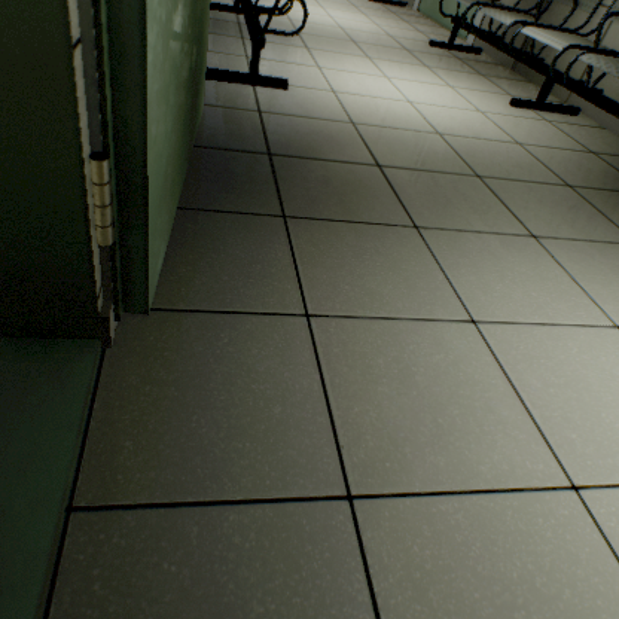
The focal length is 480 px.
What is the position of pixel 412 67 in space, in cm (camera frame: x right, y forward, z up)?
(81, 370, 192)

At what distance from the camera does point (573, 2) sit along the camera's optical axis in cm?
322

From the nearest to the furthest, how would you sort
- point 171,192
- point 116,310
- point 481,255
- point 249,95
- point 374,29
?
point 116,310
point 171,192
point 481,255
point 249,95
point 374,29

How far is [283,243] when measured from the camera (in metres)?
1.52

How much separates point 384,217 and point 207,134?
881 millimetres

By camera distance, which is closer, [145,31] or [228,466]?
[145,31]

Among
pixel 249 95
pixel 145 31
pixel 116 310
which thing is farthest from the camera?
pixel 249 95

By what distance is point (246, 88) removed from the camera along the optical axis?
8.49 ft

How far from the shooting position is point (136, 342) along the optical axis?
3.60 feet

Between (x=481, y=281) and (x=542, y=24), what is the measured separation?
9.29 feet

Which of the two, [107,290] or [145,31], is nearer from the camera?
[145,31]

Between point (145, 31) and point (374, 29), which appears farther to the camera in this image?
point (374, 29)

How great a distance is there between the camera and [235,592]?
30.6 inches

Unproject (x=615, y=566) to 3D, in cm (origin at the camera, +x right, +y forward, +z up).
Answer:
(57, 96, -48)

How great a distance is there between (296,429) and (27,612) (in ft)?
1.76

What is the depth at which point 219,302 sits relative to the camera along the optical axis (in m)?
1.26

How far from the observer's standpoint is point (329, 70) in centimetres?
319

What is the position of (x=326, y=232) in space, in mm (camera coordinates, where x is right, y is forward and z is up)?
(55, 1624, 267)

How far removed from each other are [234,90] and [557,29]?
241 cm

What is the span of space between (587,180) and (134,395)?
249cm

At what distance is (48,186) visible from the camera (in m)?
0.78

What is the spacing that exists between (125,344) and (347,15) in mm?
5139

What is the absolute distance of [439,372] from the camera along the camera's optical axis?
1.24 m
